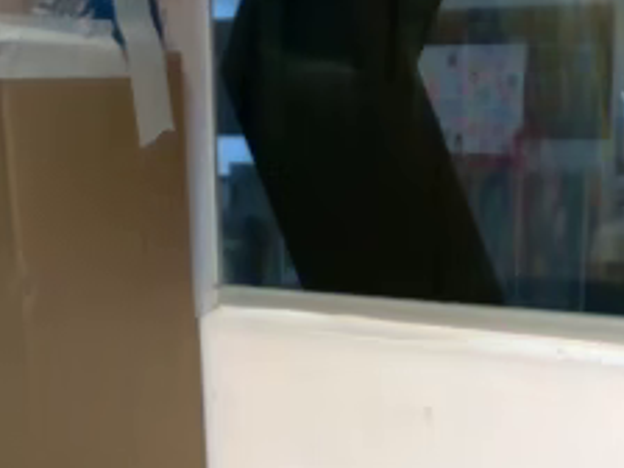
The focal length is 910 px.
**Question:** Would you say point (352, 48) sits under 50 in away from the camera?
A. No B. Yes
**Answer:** B.

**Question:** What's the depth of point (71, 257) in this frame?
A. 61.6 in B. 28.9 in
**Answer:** B.

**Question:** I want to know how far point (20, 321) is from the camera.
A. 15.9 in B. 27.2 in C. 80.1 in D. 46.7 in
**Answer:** B.

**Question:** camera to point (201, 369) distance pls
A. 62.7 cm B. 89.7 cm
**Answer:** B.

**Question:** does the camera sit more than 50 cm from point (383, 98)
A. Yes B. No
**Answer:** A.

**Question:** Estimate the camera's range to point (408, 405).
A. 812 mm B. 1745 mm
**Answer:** A.

